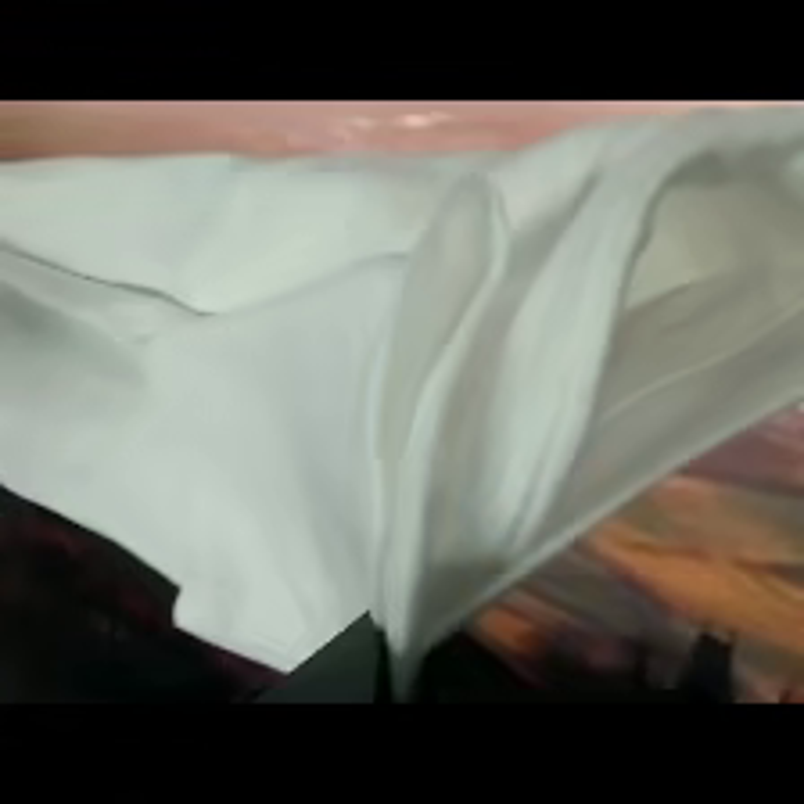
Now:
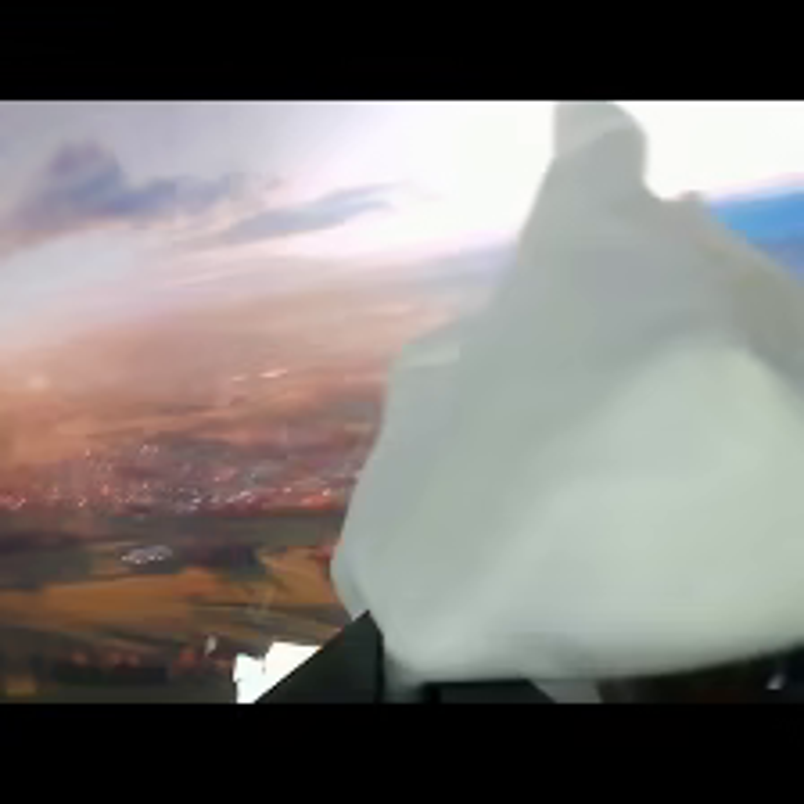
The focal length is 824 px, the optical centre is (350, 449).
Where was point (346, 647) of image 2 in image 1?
on the gripper
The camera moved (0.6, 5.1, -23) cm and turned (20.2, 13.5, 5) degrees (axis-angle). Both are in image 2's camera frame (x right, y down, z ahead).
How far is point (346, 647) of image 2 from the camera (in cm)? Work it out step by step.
Match in image 1: it moves with the camera, so can't triangulate
Estimated depth ≈ 16.2 cm
